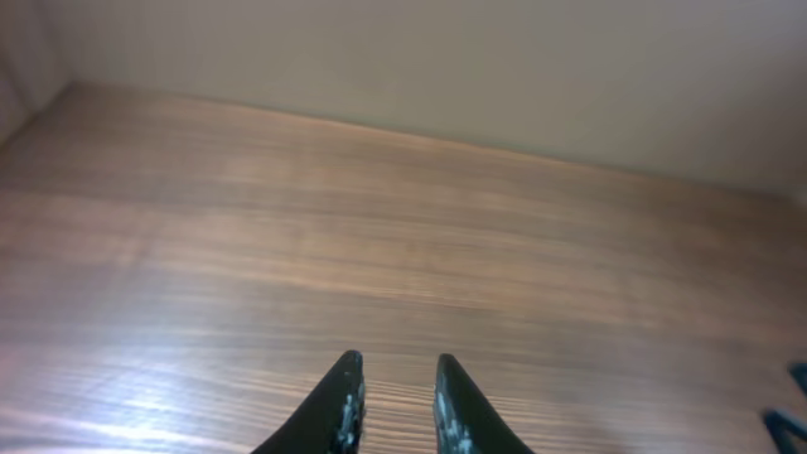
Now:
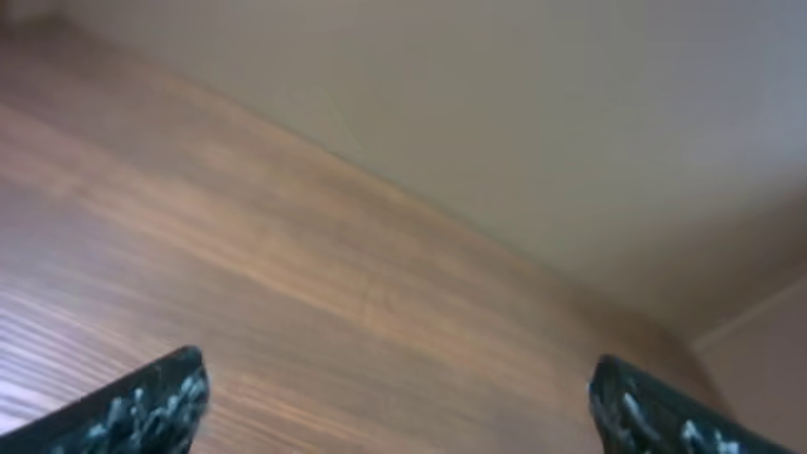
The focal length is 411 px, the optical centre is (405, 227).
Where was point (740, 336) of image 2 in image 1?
out of view
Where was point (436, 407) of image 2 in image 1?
[492, 357]
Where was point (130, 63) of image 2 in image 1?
[141, 103]
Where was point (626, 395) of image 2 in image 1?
on the gripper
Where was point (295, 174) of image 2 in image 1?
[316, 159]
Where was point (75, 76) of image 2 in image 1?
[101, 139]
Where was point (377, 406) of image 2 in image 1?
[434, 372]
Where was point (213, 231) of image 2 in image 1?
[255, 250]
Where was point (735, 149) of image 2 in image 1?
out of view
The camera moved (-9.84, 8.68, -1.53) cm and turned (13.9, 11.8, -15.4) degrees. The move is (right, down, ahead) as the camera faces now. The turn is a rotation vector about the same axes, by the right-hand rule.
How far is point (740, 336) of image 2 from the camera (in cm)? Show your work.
In image 1: out of view, so can't triangulate
Depth ≈ 100.7 cm
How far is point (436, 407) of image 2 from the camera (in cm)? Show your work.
In image 1: (492, 357)
Lens distortion: small
Without the rotation = (492, 357) rotated by (-13.9, -11.8, 15.4) degrees = (356, 484)
Shift in x = 356 - 436 = -80 px
Pixels from centre = 356 - 405 = -49 px
Depth = (focal length × move right - pixels from centre × move ahead) / shift = (411 × (-9.84) - (-49) × (-1.53)) / (-80) = (-4044.24 - 74.97) / (-80) = -4119.21 / (-80) = 51.5 cm
